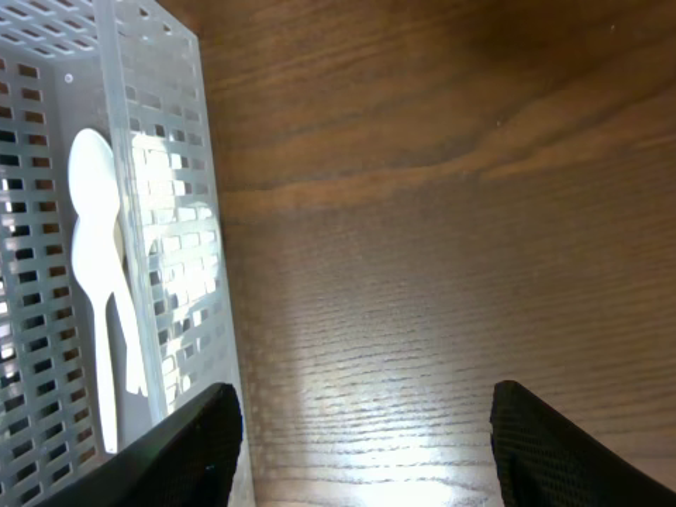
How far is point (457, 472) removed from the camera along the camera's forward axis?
265mm

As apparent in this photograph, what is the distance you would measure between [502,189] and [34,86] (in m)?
0.291

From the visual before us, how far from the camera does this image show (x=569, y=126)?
22.8 centimetres

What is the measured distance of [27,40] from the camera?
268 millimetres

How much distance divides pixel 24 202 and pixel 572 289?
328mm

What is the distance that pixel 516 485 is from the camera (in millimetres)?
82

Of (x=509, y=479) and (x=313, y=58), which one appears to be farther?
(x=313, y=58)

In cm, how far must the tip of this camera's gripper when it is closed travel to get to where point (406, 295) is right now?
16.8

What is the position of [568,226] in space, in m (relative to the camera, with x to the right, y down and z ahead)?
(0.121, -0.014, 0.234)

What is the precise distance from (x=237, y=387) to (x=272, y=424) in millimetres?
32

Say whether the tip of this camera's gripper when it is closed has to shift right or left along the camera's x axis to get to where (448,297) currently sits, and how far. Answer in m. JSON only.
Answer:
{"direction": "right", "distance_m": 0.058}

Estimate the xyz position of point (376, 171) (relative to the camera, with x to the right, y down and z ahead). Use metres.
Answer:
(0.022, -0.046, 0.255)

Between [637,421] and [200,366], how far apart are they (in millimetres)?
239

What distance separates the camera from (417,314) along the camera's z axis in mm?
259

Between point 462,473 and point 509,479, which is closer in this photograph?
point 509,479

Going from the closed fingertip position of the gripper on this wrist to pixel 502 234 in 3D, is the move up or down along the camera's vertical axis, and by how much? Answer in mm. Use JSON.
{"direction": "up", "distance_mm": 45}

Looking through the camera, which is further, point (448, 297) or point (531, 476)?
point (448, 297)

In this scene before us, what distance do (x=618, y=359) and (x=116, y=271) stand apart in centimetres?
29.3

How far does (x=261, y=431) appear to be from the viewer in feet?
0.960

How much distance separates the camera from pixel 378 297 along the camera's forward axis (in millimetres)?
263

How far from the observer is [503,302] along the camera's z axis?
24.7 centimetres

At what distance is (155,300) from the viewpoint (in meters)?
0.220

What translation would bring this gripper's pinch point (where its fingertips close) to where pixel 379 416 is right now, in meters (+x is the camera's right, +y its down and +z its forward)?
(0.021, 0.063, 0.177)

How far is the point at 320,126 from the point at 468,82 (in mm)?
84

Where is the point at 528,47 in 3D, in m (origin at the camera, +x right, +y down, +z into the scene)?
(0.098, -0.106, 0.228)
